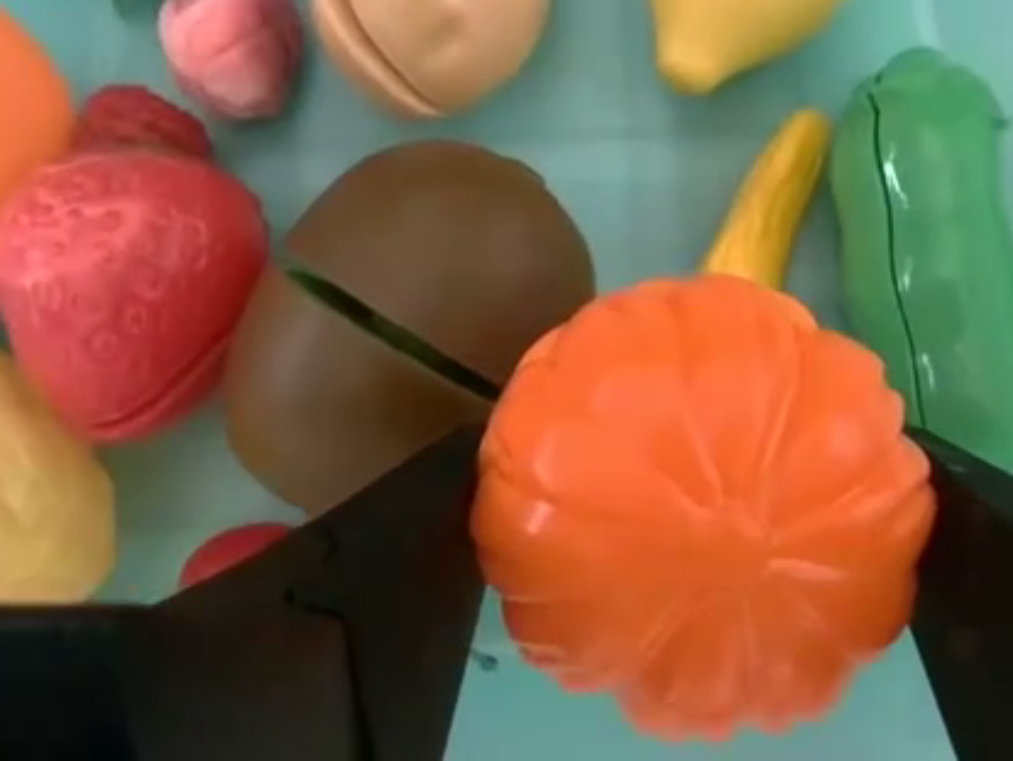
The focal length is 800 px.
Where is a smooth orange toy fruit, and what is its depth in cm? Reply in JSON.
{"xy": [703, 515], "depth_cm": 7.3}
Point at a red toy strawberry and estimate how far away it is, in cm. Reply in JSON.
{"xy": [126, 113], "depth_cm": 14.5}
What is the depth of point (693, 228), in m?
0.165
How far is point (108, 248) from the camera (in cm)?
11.9
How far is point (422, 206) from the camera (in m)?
0.116
